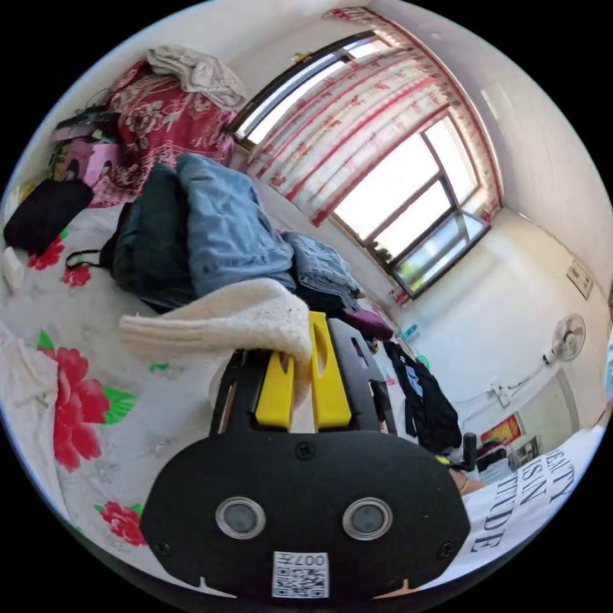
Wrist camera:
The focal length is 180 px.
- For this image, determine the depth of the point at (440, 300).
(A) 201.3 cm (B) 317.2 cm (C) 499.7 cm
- (A)
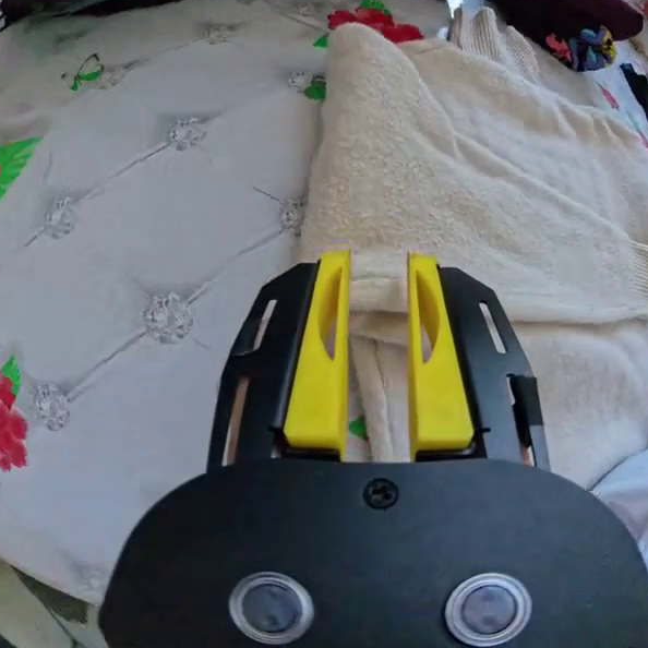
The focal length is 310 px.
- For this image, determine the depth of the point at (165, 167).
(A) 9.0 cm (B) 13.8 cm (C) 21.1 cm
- (C)
